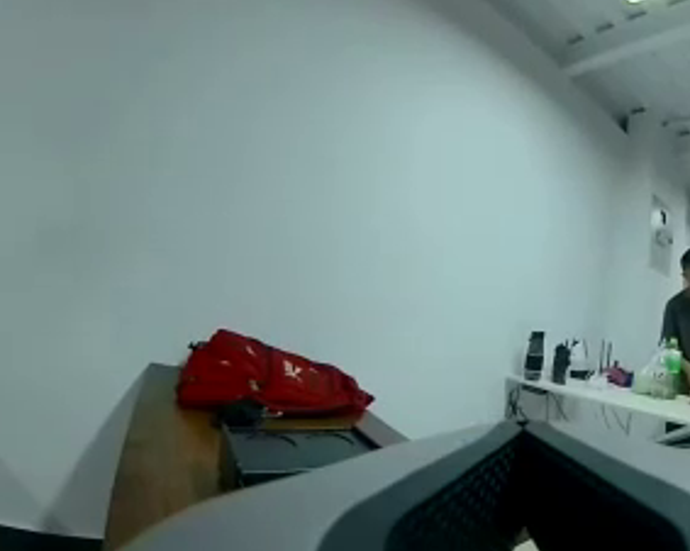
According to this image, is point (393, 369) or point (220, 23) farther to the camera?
point (393, 369)

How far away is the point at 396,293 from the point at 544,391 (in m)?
0.856

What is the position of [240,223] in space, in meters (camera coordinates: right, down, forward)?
(-0.336, -0.161, 1.242)

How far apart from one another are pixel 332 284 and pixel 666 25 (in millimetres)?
2156

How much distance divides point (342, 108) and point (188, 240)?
2.258ft

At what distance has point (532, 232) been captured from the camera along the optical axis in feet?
5.718

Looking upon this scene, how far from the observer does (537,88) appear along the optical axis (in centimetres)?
173.1

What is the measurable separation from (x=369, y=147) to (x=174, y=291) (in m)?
0.820

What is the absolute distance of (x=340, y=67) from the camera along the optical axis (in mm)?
1320

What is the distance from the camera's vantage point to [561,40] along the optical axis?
70.95 inches

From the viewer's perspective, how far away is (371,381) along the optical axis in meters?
1.430

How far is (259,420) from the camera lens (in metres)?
0.846

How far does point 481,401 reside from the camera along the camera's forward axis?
5.379 feet

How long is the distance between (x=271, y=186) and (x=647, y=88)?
8.617 ft

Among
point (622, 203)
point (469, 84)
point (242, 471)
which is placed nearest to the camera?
point (242, 471)

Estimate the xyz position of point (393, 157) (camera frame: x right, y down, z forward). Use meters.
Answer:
(0.172, -0.464, 1.424)

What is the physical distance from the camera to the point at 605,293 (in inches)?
80.84

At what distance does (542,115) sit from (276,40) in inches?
56.88

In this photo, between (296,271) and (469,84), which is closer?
(296,271)

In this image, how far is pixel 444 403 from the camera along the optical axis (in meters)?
1.564

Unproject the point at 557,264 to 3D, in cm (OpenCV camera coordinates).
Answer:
(116.5, -5.3, 182.4)

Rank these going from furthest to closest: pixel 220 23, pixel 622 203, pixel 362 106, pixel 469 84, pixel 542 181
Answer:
pixel 622 203 > pixel 542 181 > pixel 469 84 > pixel 362 106 > pixel 220 23

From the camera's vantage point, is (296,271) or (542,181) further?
(542,181)
